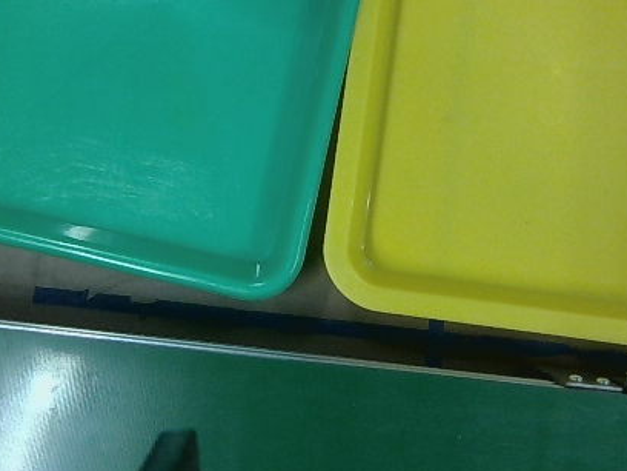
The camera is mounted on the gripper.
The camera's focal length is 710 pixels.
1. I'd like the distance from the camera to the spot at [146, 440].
15.0 in
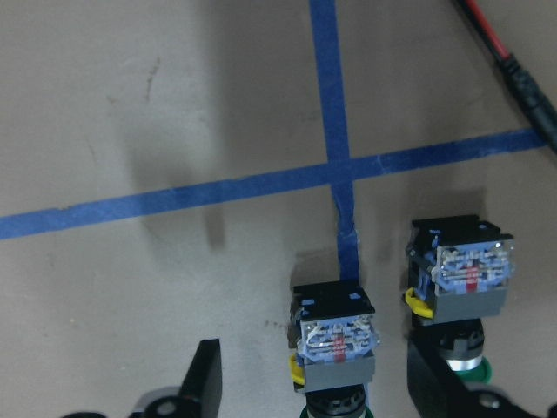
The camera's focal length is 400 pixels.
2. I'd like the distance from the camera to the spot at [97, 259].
7.1 in
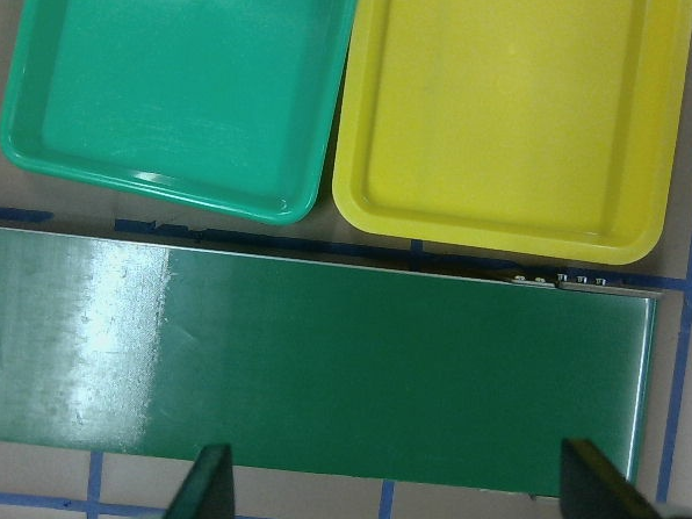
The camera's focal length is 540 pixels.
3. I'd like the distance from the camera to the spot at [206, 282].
14.9 in
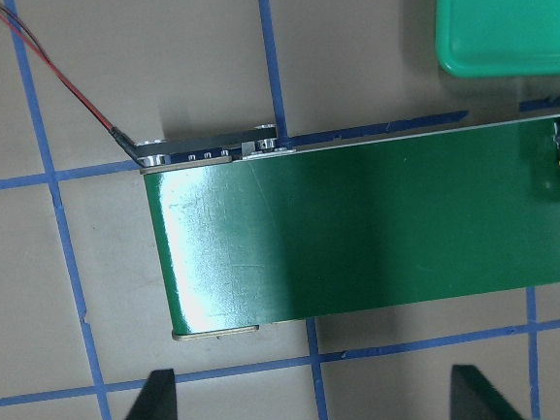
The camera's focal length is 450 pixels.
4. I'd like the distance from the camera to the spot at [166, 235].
15.5 in
